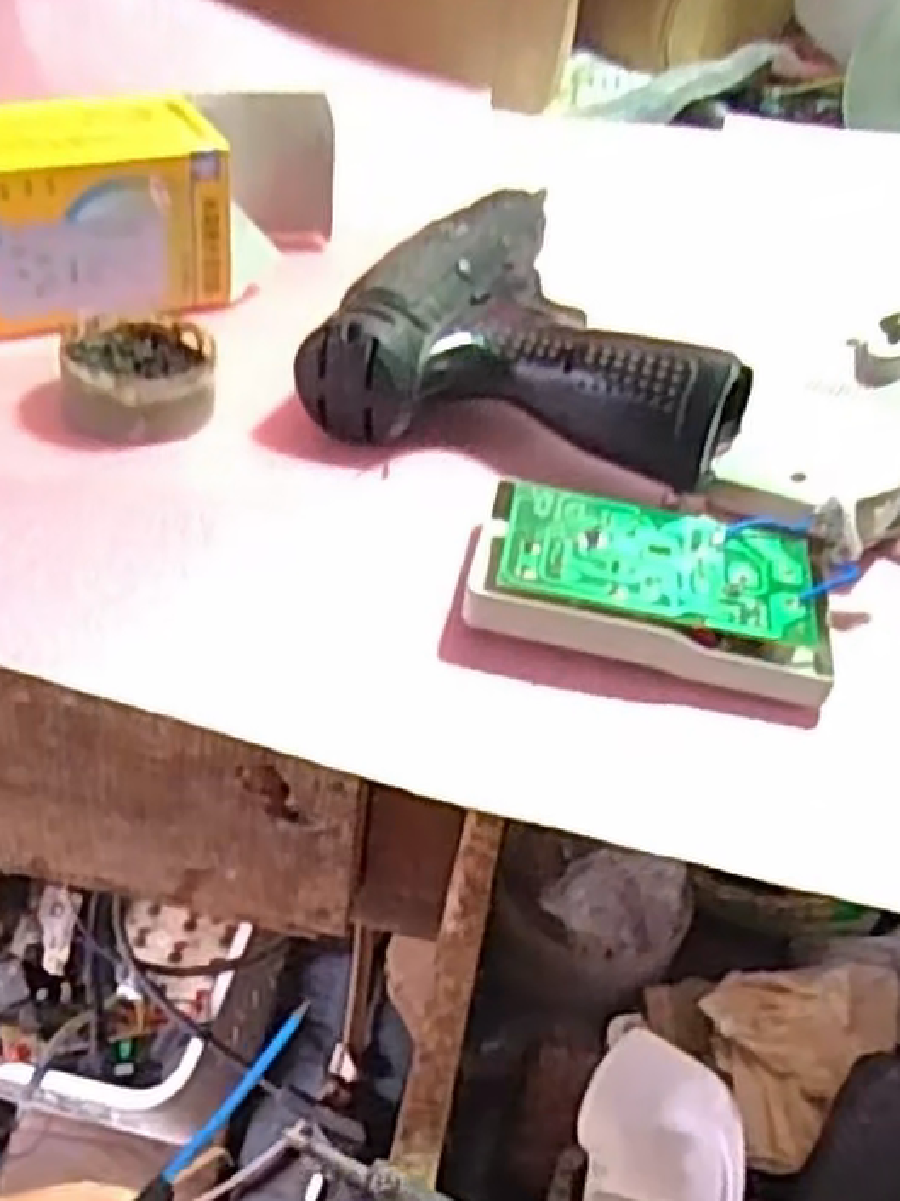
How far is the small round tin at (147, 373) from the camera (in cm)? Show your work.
Edges: (59, 380), (216, 380)
Physical size: about 5.6 cm
Apparent size = 216 - 59 = 157 px
Focal length: about 1240 px
Depth = focal length * physical size / apparent size = 1240 * 5.6 / 157 = 44.2 cm
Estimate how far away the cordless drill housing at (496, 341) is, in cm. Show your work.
Edges: (306, 335), (749, 398)
Physical size: about 17.5 cm
Apparent size = sqrt((749 - 306)^2 + (398 - 335)^2) = 447 px
Depth = focal length * physical size / apparent size = 1240 * 17.5 / 447 = 48.5 cm
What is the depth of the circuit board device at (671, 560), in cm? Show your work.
Edges: (472, 550), (830, 636)
Physical size: about 11.7 cm
Apparent size = sqrt((830 - 472)^2 + (636 - 550)^2) = 368 px
Depth = focal length * physical size / apparent size = 1240 * 11.7 / 368 = 39.4 cm
